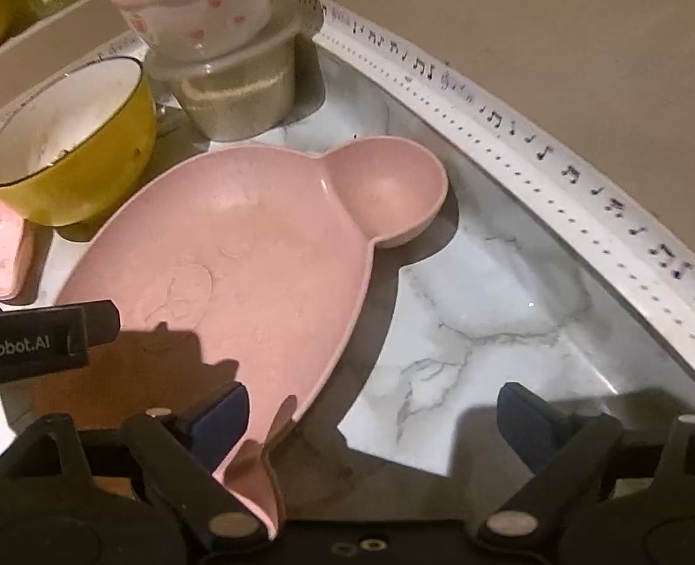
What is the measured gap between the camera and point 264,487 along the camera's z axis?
0.509 feet

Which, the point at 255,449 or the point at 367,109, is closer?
the point at 255,449

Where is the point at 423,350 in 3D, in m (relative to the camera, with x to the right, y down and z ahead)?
(0.034, 0.031, 0.212)

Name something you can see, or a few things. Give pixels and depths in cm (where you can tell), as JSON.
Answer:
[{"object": "marble counter", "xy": [480, 292], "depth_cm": 22.5}, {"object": "pink bear-shaped plate", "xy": [259, 253], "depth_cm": 25.5}, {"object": "yellow bowl", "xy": [75, 146]}]

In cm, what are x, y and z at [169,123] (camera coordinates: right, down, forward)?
(-14.3, -12.5, 34.3)

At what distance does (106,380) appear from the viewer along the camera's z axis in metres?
0.219

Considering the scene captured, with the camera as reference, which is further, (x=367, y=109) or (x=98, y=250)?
(x=367, y=109)

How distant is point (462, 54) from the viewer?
0.198 meters

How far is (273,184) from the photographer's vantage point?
25.7 centimetres

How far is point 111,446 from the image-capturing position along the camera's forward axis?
0.081m

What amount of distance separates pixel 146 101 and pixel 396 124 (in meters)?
0.156

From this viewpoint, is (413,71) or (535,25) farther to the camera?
(413,71)

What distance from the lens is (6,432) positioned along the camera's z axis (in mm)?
215

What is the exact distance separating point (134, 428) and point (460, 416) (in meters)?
0.142

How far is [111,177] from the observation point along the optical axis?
26.0cm

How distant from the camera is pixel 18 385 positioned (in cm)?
23.2

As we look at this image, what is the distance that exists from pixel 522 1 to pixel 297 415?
0.176 m

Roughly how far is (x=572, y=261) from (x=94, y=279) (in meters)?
0.240
